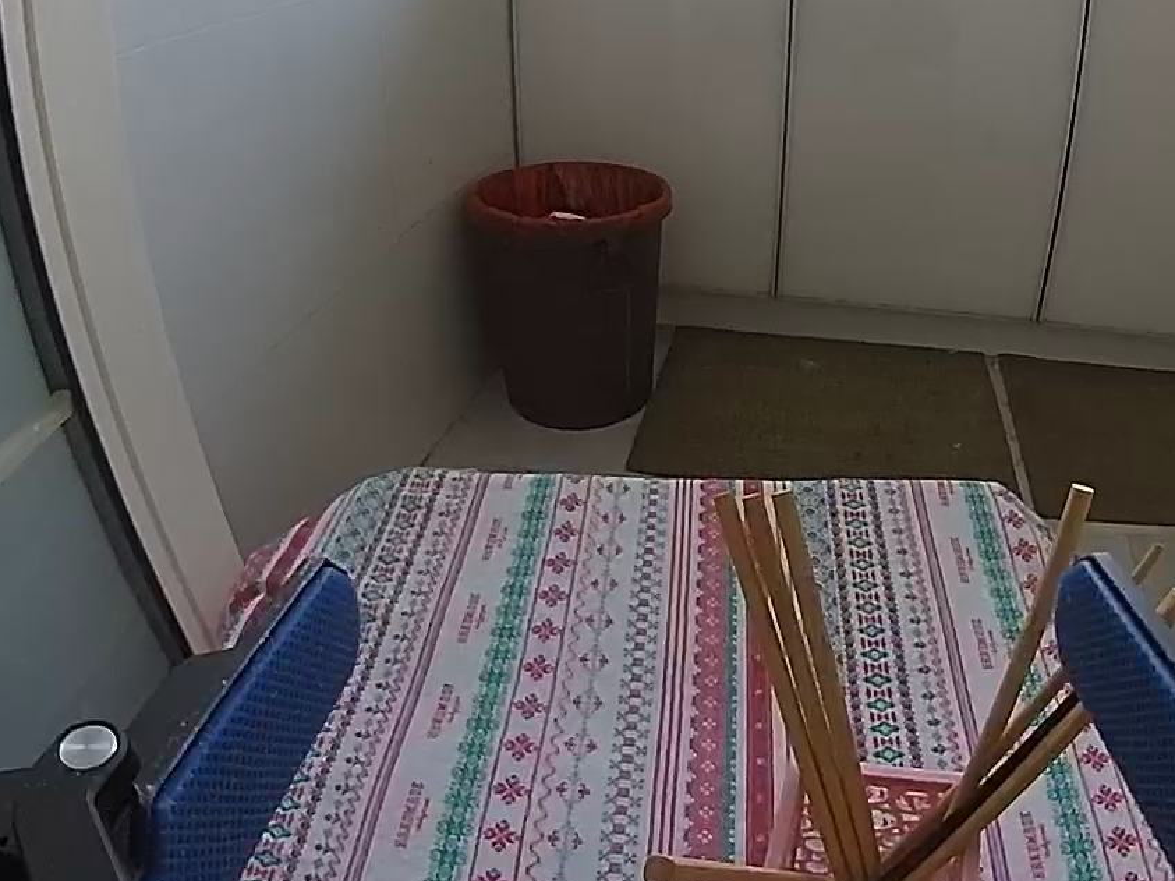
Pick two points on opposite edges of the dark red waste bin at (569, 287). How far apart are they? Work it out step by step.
Actual size ≈ 36.7 cm
Edge pixels: (544, 427), (571, 160)
Size in the image = √((571 - 544)² + (427 - 160)²) = 268 px
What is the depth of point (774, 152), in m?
1.179
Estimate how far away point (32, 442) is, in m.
0.327
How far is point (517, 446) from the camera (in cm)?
108.2
